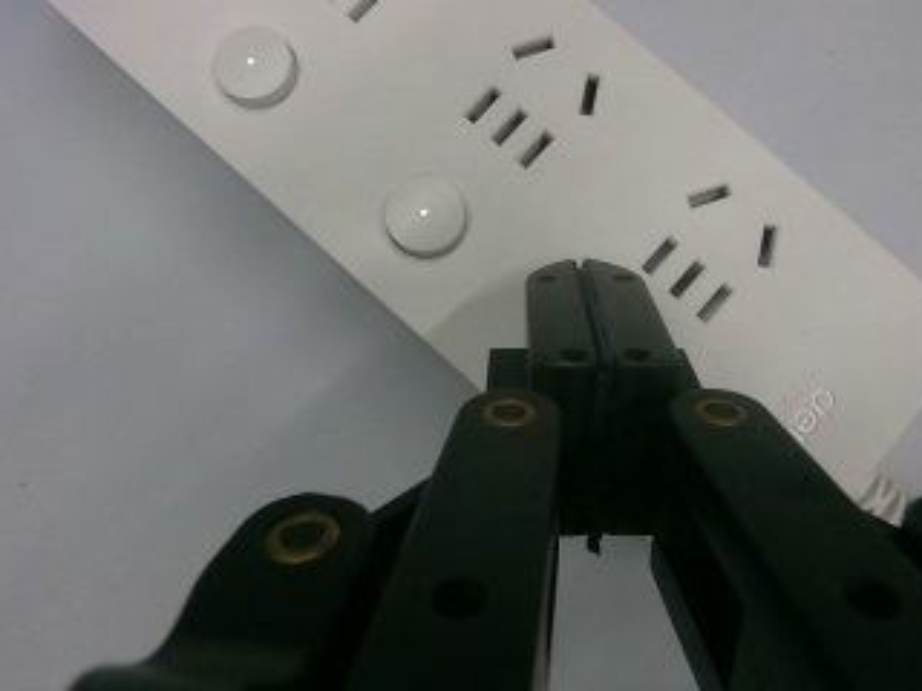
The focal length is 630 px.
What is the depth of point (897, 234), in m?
0.144
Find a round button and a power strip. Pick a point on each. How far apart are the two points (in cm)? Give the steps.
Round button: at (427, 217), depth ≈ 11.3 cm
Power strip: at (545, 171), depth ≈ 11.5 cm
Offset across the image ≈ 2.3 cm
Depth offset = 11.5 − 11.3 = 0.2 cm
Straight-line distance = √(offset across the image² + depth offset²) = √(2.3² + 0.2²) = 2.3 cm
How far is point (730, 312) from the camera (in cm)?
11.2
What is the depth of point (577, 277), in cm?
10.4
